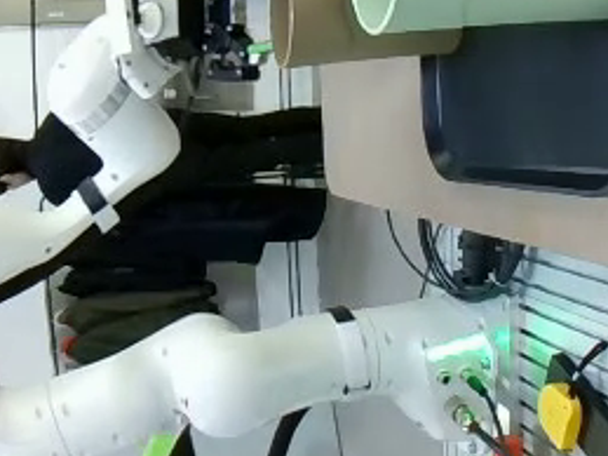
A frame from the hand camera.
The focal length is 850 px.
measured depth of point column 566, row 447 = 81 centimetres
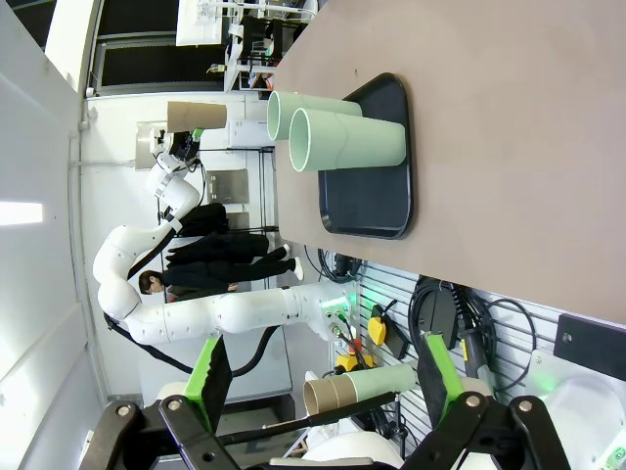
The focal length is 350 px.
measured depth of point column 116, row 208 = 365 centimetres
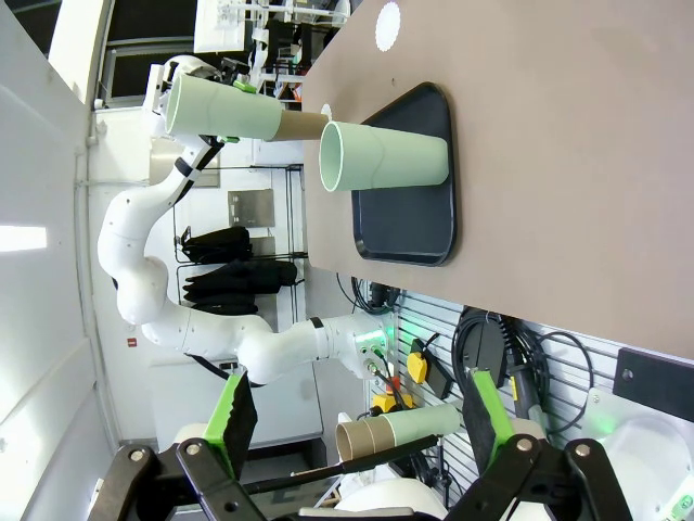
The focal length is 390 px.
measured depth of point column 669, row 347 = 23 centimetres
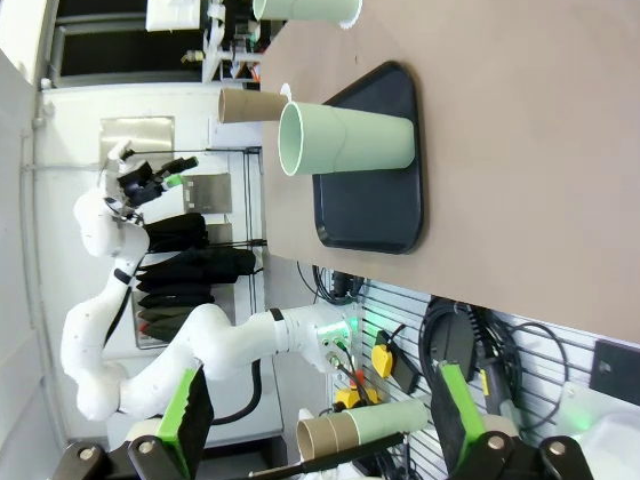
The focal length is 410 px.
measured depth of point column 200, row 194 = 414 centimetres
